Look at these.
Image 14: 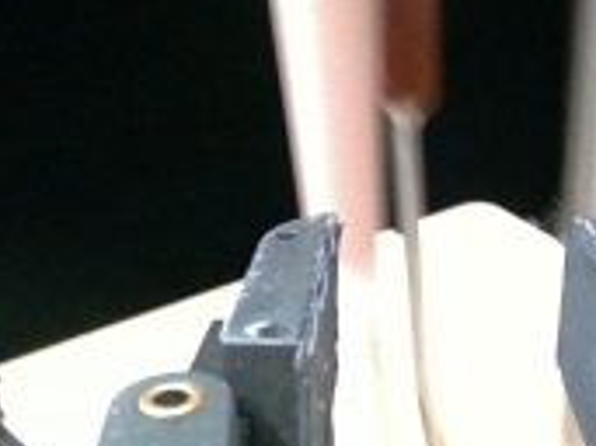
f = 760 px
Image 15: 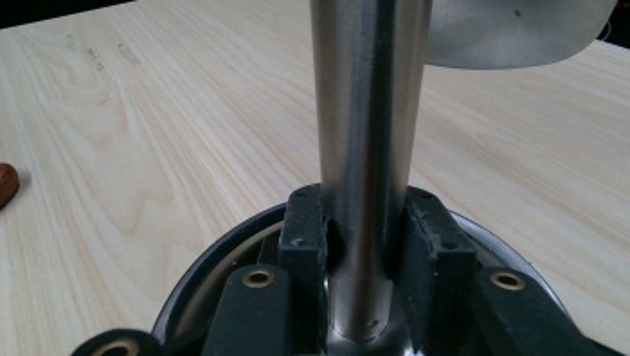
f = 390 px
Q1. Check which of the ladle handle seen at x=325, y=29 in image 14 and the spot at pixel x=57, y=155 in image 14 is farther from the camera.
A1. the spot at pixel x=57, y=155 in image 14

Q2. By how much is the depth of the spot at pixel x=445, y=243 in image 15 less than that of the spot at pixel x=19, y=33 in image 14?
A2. 988 mm

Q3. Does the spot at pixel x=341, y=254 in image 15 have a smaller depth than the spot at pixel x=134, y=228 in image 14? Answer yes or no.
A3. yes

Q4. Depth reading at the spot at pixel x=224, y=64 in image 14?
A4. 1193 mm

